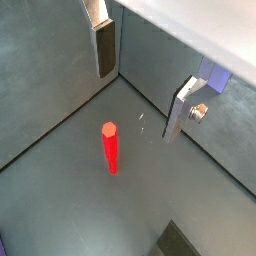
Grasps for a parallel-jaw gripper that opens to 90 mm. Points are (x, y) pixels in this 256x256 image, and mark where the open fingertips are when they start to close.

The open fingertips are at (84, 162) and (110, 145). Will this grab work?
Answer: No

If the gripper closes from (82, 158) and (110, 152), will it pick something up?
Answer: No

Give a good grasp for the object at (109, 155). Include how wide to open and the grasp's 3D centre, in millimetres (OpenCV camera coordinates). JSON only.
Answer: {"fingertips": [[97, 147], [124, 142]], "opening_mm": 44, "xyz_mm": [-23, 19, 256]}

